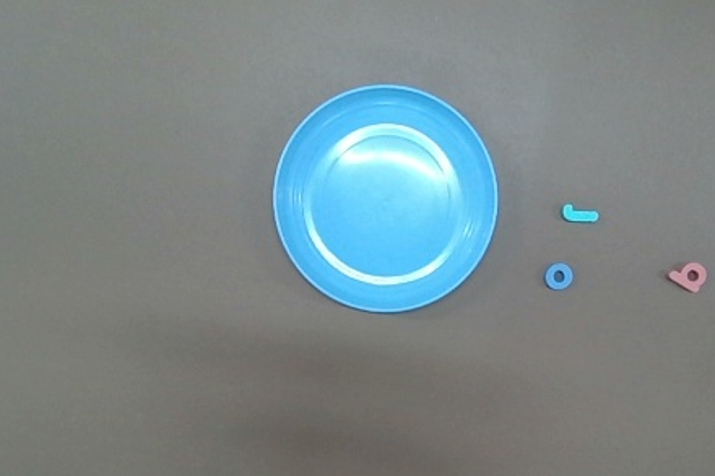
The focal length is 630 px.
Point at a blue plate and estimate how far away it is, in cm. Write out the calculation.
Location: (384, 179)
Edges: (385, 85), (385, 311)
Span in the image = 311 − 85 = 226 px
Actual span ≈ 19.7 cm
Depth = focal length × actual span / span in the image = 630 × 19.7 / 226 = 54.9 cm
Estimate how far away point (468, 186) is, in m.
0.565
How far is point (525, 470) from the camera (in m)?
0.625
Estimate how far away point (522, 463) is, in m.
0.623
